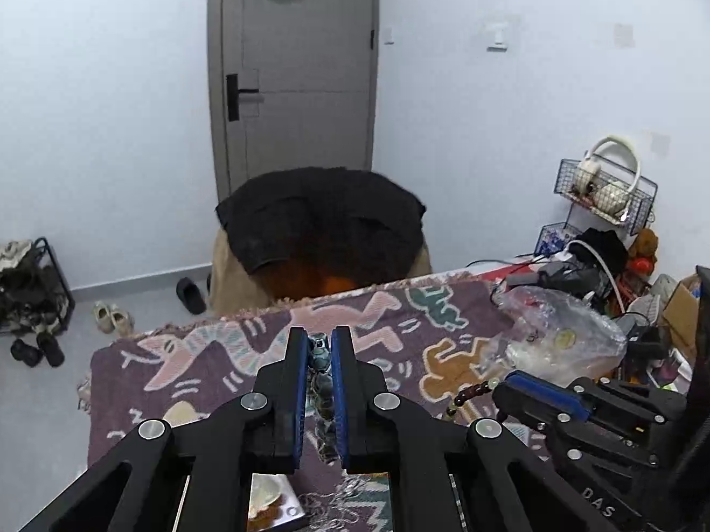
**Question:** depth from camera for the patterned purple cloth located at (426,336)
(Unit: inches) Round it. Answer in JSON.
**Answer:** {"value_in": 22}

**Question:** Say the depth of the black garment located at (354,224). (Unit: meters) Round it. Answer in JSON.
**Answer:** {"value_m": 0.75}

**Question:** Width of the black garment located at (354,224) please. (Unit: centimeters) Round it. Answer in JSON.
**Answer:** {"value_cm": 24}

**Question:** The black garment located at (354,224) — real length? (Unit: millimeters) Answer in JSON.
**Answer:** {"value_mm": 491}

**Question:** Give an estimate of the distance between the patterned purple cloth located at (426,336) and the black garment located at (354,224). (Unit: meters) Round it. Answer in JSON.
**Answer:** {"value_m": 0.31}

